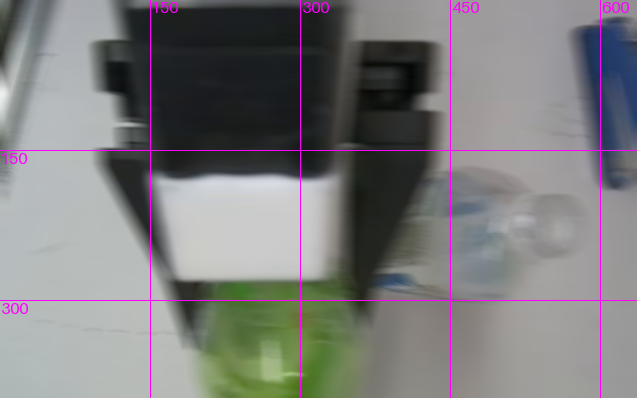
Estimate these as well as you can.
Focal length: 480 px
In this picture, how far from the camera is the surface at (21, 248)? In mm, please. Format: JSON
{"result_mm": 301}
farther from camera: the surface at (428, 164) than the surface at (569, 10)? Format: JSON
{"result": false}
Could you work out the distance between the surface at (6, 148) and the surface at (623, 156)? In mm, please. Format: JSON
{"result_mm": 544}
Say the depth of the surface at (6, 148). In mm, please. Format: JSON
{"result_mm": 312}
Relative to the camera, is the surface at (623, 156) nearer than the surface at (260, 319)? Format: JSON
{"result": false}
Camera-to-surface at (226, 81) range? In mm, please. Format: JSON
{"result_mm": 70}
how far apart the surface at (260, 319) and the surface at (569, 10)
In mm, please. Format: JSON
{"result_mm": 520}
